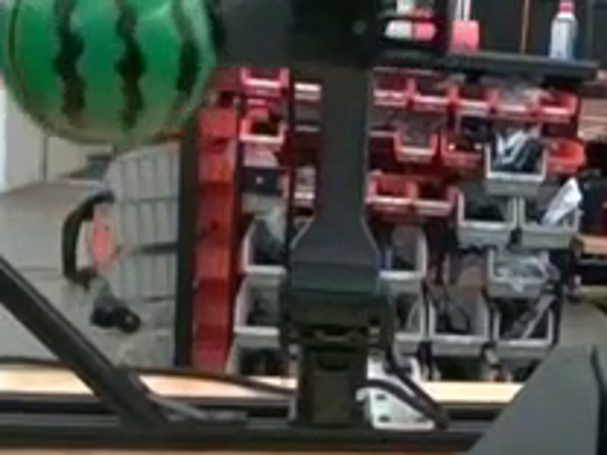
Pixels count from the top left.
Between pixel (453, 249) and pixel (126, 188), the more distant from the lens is pixel (126, 188).
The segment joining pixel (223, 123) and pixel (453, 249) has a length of 73 centimeters.
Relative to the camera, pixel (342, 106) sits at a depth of 73 centimeters.
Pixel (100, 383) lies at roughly 77 centimeters from the camera.
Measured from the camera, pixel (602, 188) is 263 centimeters away.
